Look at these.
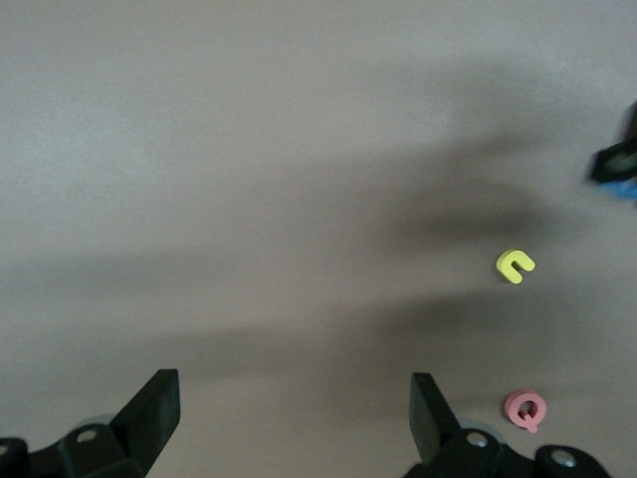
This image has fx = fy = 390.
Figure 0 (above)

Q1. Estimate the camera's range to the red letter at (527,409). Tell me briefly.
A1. Its depth is about 33.7 centimeters.

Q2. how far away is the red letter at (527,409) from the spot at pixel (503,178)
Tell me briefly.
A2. They're about 20.2 centimeters apart.

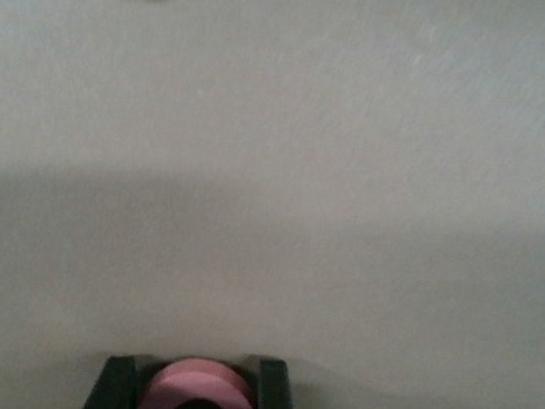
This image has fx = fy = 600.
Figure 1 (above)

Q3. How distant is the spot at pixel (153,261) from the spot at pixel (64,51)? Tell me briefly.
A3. Estimated: 5.7 centimeters.

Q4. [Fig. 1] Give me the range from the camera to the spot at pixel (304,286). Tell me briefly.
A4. That's 15.5 centimeters.

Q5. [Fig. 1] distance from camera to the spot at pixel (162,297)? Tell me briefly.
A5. It's roughly 15.4 centimeters from the lens.

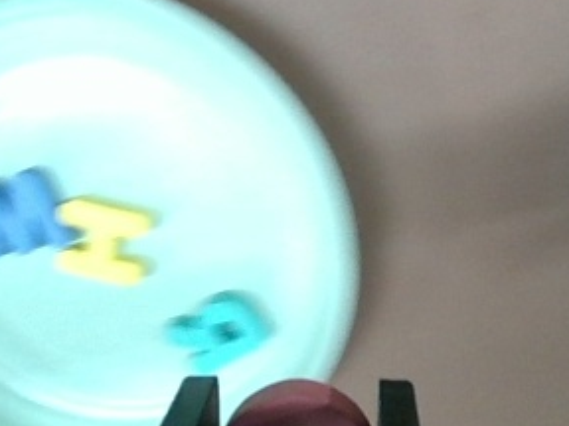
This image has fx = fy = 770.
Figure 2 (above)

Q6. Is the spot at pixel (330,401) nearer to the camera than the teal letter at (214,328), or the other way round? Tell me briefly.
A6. The spot at pixel (330,401) is closer.

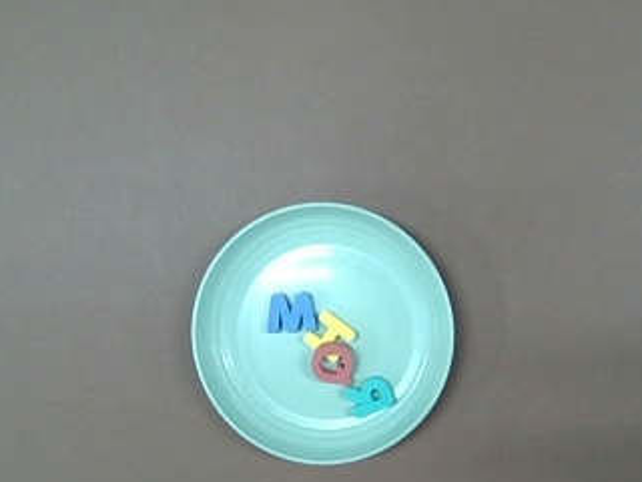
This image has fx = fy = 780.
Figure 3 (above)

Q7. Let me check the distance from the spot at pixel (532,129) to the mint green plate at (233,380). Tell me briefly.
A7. 30.2 centimeters

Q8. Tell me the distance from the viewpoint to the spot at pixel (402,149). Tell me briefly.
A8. 61.1 centimeters, roughly.

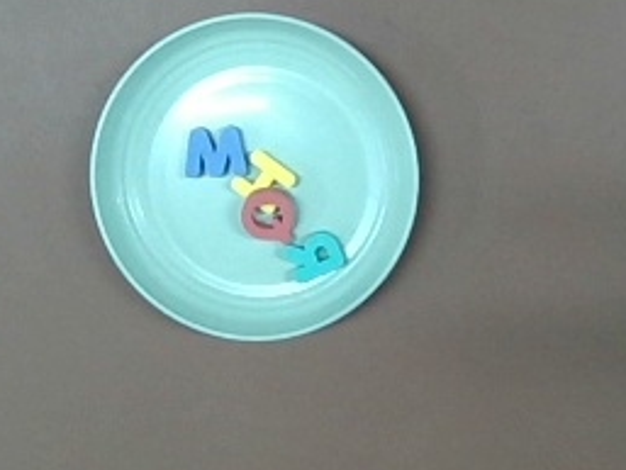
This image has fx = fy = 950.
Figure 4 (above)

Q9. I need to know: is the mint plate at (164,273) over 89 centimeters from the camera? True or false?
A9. False

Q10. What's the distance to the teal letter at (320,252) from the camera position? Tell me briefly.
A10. I'd estimate 59.3 centimeters.

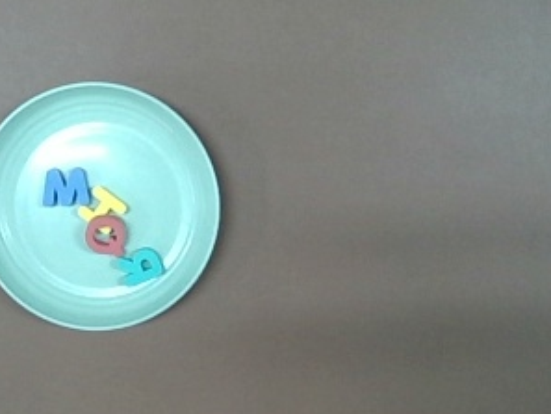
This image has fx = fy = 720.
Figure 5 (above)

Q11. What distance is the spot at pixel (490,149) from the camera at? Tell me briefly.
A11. I'd estimate 62.4 centimeters.

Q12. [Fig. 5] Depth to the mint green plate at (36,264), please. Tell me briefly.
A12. Somewhere near 57.7 centimeters.

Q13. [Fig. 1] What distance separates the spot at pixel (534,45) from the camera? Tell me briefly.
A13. Somewhere near 14.9 centimeters.

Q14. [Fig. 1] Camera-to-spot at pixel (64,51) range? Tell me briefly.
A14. Looks like 14.3 centimeters.

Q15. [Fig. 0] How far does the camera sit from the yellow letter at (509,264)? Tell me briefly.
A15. The depth is 31.3 centimeters.

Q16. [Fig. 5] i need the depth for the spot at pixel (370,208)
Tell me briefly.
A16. Around 61.6 centimeters.

